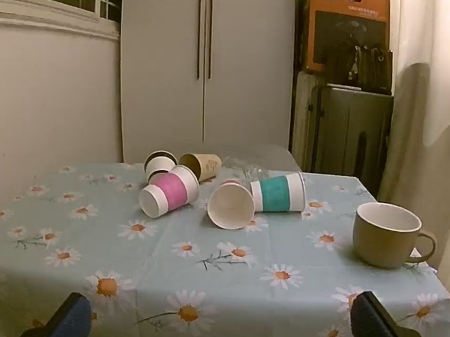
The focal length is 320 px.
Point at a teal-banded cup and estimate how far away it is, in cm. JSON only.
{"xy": [278, 193], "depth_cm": 54.4}
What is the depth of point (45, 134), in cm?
114.8
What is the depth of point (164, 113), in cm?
181.2
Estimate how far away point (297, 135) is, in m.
1.69
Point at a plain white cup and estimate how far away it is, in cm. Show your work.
Pixel: (231, 202)
Edges: (231, 180), (231, 229)
Size in the image = 229 − 180 = 49 px
Actual size ≈ 7.8 cm
Distance = focal length × actual size ÷ size in the image = 320 × 7.8 ÷ 49 = 50.9 cm
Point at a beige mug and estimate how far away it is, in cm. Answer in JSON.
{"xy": [387, 234], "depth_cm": 37.7}
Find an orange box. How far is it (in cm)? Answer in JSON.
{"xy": [348, 17], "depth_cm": 124.5}
